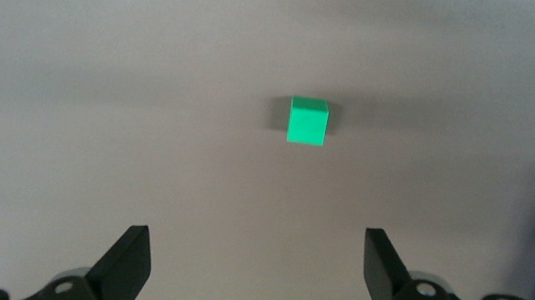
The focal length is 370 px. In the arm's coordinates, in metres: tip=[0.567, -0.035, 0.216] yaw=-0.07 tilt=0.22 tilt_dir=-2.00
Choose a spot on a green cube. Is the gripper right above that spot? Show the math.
Green cube: at (306, 121)
Spot straight below the gripper: (286, 113)
Offset right in the picture ≈ 0.020 m
Offset up in the picture ≈ 0.002 m
Picture right, in the arm's axes = (cos(yaw), sin(yaw)) = (cos(-0.07), sin(-0.07)) = (0.998, -0.070)
Picture up, in the arm's axes = (-sin(yaw), cos(yaw)) = (0.070, 0.998)
Move = offset right * picture right + offset up * picture up = 0.020 * (0.998, -0.070) + 0.002 * (0.070, 0.998) = (0.020, 0.001) m
Target = tip + move = (0.567, -0.035) + (0.020, 0.001) = (0.587, -0.034) m
Distance to move = sqrt(0.020^2 + 0.001^2) = 0.02002 m
Lined up (within 0.02 m)? 0.02002 >= 0.02, so no
